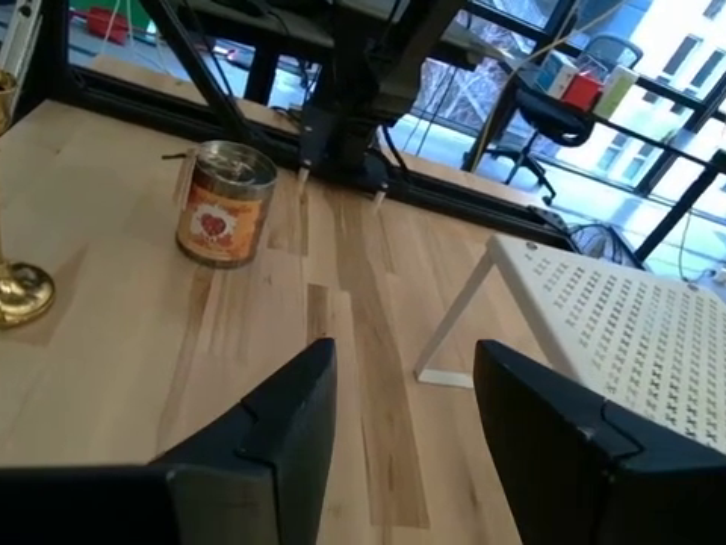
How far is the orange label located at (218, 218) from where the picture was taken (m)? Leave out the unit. 0.418
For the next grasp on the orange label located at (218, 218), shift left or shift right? left
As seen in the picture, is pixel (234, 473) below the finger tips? yes
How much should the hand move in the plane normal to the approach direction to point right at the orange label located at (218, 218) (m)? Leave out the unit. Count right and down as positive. [-0.139, 0.048]
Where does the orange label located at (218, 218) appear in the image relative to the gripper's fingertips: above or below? above
